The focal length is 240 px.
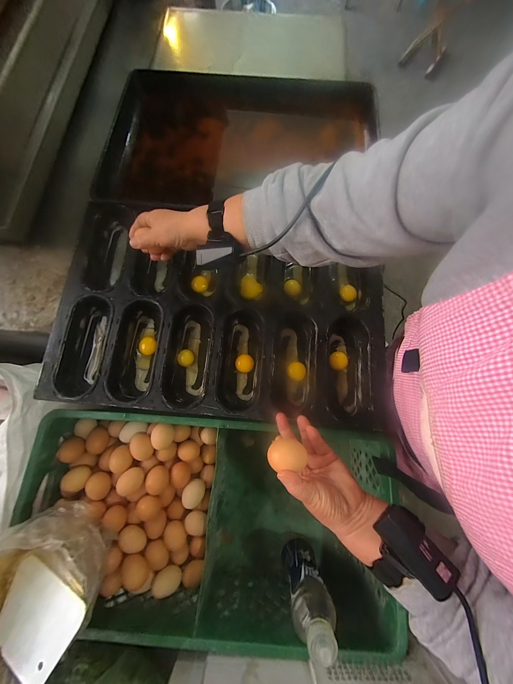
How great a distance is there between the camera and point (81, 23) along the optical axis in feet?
2.02

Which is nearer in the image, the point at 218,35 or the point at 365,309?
the point at 365,309

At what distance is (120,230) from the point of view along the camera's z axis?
20.44 inches

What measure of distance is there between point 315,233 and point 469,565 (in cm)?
37.9

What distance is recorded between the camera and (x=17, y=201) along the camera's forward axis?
526 millimetres

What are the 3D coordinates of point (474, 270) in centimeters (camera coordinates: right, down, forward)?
(16.9, -5.6, 18.7)

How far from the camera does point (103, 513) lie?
0.44 m

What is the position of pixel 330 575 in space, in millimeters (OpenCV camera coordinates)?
(152, 482, 497)

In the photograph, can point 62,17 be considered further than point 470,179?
Yes

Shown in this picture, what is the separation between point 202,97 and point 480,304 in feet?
2.63

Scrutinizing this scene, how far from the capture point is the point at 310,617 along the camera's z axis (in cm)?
35.5

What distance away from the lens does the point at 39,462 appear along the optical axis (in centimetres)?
43.3

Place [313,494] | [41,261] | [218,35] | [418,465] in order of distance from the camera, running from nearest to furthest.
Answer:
[313,494], [418,465], [41,261], [218,35]

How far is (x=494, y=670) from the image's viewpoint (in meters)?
0.20

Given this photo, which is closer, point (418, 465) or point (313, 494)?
point (313, 494)

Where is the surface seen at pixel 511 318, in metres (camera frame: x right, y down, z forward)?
(0.176, -0.016, 0.166)

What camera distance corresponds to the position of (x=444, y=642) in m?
0.22

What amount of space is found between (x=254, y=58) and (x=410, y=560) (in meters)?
1.11

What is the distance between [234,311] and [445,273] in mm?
315

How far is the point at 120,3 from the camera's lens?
706mm

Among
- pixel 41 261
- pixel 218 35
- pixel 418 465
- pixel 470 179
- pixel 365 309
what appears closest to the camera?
pixel 470 179

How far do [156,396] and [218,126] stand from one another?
2.140 feet

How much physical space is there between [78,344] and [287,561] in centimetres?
59.7
